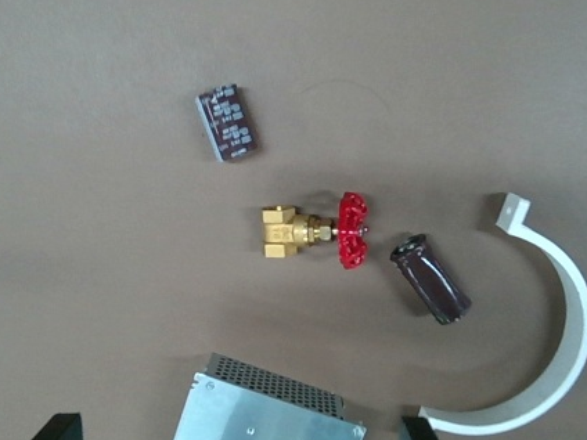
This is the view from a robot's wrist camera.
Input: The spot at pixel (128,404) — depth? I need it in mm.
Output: Approximately 420 millimetres.
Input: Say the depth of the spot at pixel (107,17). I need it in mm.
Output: 369 millimetres.
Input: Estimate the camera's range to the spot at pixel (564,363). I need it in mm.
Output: Roughly 394 millimetres.
